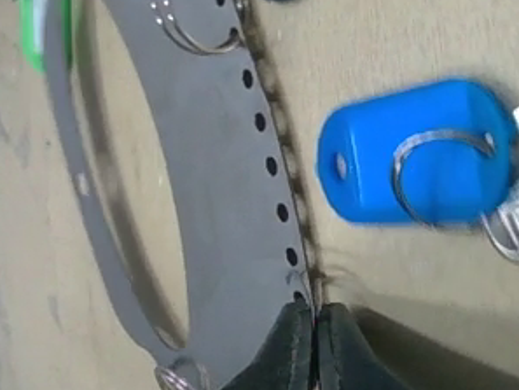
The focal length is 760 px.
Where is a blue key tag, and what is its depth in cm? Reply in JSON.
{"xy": [413, 144], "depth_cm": 11.9}
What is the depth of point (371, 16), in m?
0.134
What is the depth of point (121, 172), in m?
0.233
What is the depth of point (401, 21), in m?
0.128
